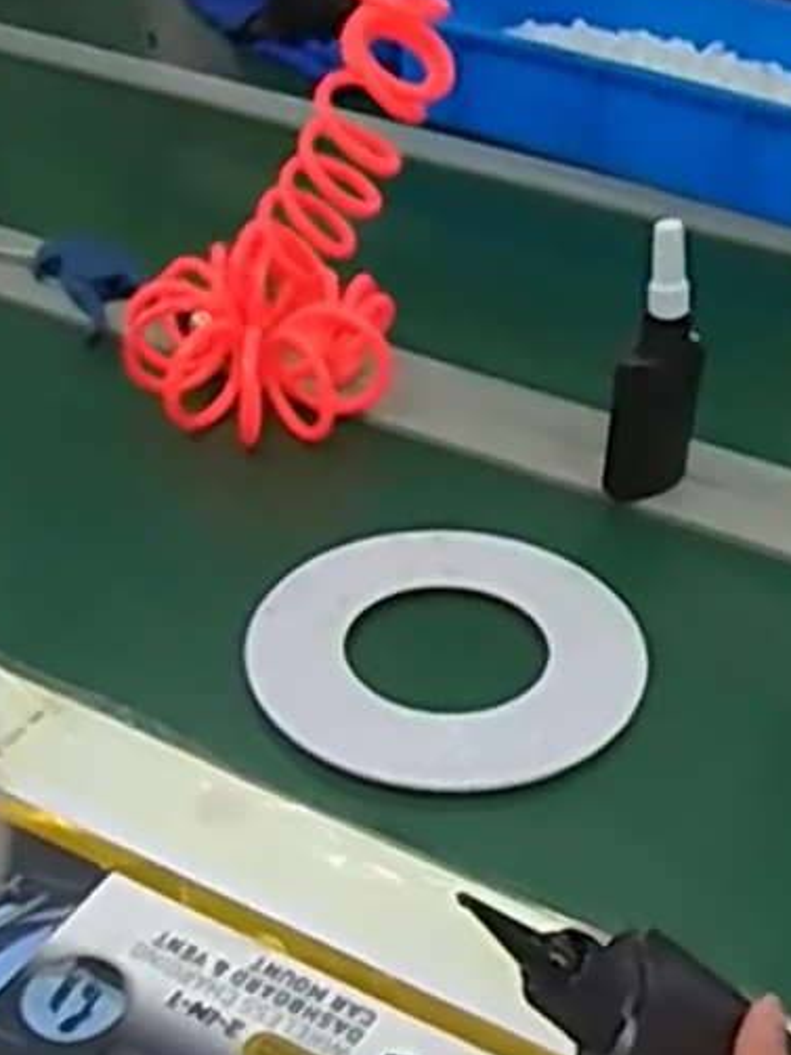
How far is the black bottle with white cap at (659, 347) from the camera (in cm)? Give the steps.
Edge pixels: (679, 218), (632, 504)
Actual size ≈ 15.8 cm
Size in pixels = sqrt((679 - 632)^2 + (504 - 218)^2) = 290 px
Focal length ≈ 1500 px
Distance = focal length * actual size / size in pixels = 1500 * 15.8 / 290 = 81.7 cm
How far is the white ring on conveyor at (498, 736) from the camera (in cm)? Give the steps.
Edge pixels: (243, 662), (650, 662)
Actual size ≈ 20.1 cm
Size in pixels = 650 - 243 = 407 px
Distance = focal length * actual size / size in pixels = 1500 * 20.1 / 407 = 74.1 cm
